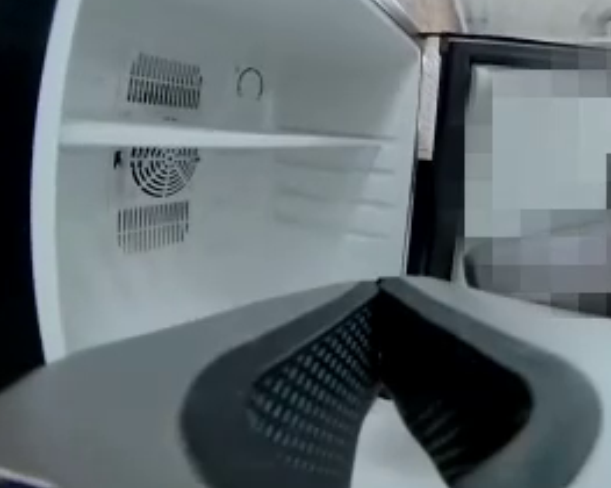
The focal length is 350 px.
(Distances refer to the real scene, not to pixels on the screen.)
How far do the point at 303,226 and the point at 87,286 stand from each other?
0.857ft

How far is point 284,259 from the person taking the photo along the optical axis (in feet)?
1.659

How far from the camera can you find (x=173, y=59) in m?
0.295

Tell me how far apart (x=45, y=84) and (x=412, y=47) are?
1.158ft

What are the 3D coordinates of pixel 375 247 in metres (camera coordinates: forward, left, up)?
(0.431, -0.082, -0.006)

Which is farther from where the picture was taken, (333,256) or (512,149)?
(333,256)

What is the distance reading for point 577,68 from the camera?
276mm

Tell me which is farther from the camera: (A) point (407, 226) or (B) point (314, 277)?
(B) point (314, 277)

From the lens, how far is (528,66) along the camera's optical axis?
298 mm

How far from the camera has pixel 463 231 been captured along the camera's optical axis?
1.253 feet

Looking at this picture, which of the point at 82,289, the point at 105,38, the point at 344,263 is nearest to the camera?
the point at 105,38

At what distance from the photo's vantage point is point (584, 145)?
0.990 ft

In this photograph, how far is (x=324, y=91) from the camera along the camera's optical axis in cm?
41.5

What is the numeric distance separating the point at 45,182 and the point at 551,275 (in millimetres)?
439

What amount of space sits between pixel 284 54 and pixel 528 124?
304mm

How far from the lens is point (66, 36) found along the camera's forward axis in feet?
0.234

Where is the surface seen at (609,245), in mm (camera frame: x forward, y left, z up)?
(320, -329, -29)

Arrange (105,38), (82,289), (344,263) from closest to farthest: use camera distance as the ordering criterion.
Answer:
(105,38) < (82,289) < (344,263)

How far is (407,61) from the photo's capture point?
34.9 centimetres

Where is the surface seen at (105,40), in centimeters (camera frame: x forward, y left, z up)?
(23.7, 16.8, 14.6)

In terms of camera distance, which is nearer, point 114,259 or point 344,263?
point 114,259

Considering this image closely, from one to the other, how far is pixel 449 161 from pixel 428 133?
0.040 m

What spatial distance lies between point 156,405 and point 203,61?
343mm
